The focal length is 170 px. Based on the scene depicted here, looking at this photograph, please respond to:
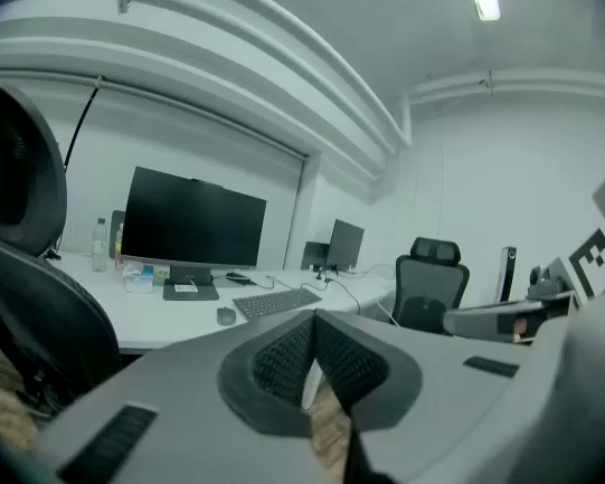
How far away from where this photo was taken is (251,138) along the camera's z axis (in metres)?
1.149

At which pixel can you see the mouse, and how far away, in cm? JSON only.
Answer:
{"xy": [226, 316], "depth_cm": 48.7}

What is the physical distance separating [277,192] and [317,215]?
38.5cm

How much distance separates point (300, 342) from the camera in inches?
3.59

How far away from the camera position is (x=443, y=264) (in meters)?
0.954

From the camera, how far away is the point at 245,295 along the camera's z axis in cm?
71.8

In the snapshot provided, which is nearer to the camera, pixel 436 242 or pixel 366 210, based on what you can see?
pixel 436 242

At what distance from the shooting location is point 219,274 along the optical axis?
0.890 m

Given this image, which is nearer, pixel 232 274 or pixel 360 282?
pixel 232 274

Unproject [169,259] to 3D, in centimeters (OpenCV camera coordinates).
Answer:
(-48.0, 7.2, 52.7)

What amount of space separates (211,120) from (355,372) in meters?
1.430

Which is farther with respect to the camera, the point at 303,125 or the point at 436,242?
the point at 303,125

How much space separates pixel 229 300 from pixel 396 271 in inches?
41.72

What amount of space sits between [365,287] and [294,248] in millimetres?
662

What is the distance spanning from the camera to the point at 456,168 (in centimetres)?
130.9

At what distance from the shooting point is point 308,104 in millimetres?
1053

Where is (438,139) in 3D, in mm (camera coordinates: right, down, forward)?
(1597, -1185, 1425)

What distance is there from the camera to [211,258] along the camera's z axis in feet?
2.059
